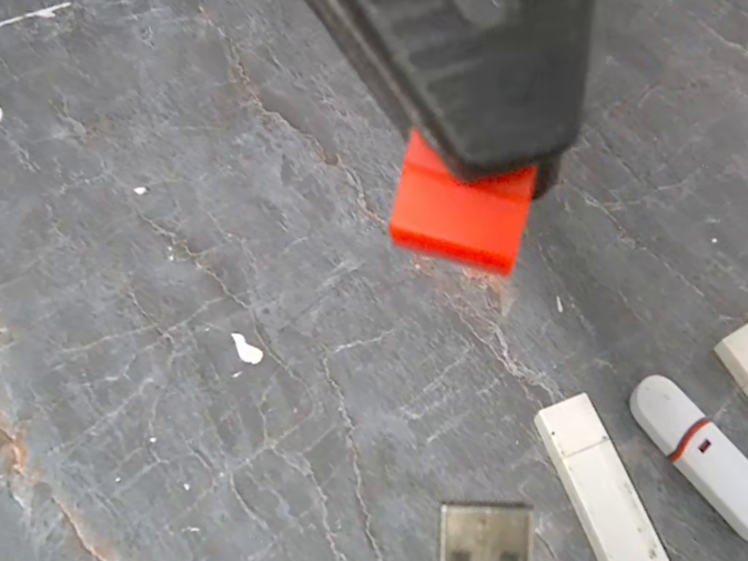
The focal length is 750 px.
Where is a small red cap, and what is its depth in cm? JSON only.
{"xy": [451, 219], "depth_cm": 9.1}
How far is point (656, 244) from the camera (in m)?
0.279
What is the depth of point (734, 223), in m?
0.292
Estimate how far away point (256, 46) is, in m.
0.282
